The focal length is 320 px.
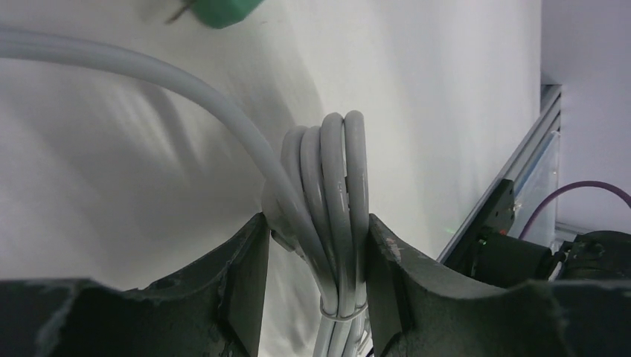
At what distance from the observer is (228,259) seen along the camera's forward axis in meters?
0.091

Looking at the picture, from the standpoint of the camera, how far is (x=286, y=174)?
0.395ft

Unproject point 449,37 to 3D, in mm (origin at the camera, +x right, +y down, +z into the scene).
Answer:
(96, -106, 238)

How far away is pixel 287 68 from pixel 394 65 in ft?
0.272

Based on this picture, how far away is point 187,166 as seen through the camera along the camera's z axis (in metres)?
0.128

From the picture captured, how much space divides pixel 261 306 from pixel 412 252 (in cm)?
6.1

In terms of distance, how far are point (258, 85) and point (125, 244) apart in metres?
0.083

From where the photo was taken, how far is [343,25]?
0.167 meters

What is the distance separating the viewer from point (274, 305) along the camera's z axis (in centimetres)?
17.3

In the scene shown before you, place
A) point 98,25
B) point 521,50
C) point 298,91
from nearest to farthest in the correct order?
point 98,25 → point 298,91 → point 521,50

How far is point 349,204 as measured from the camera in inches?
4.78

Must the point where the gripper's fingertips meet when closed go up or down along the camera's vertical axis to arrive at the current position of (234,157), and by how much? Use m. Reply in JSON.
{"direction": "up", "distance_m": 0.028}

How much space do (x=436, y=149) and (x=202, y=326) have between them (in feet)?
0.764

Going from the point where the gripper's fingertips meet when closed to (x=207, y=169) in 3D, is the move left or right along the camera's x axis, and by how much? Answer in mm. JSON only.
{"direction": "left", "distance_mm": 45}

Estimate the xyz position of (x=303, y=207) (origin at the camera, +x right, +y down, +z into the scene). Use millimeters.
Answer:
(-6, 10, 118)

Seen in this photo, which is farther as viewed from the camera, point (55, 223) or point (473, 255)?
point (473, 255)

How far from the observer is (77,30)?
9.7 centimetres

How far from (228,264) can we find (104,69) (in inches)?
2.98

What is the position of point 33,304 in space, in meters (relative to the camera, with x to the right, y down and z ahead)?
(-0.030, 0.013, 0.034)

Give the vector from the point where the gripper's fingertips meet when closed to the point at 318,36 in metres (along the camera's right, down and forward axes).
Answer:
(0.001, -0.089, 0.009)

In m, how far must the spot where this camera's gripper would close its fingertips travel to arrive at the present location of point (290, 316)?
0.070

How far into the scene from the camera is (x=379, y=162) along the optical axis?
0.210 m

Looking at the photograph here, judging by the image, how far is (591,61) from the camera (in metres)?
0.429

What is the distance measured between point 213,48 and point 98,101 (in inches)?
1.79

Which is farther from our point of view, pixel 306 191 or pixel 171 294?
pixel 306 191

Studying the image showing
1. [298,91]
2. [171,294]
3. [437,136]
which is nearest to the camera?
[171,294]

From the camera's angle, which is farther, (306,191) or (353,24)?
(353,24)
